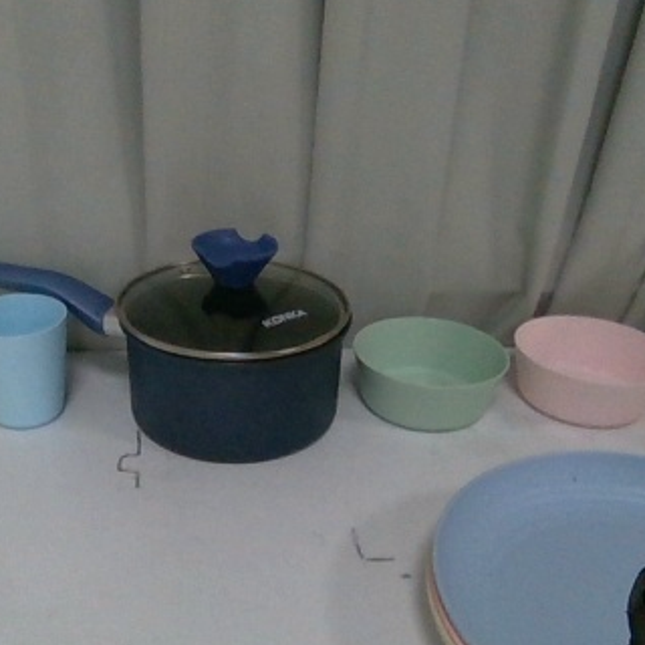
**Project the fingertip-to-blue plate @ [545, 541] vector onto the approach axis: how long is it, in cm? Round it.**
30 centimetres

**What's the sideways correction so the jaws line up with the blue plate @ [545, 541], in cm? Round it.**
right: 19 centimetres

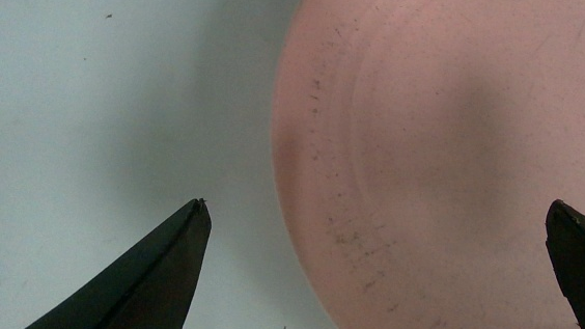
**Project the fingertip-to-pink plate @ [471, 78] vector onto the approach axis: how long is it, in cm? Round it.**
9 centimetres

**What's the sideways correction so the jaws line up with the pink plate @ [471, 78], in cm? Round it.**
right: 5 centimetres

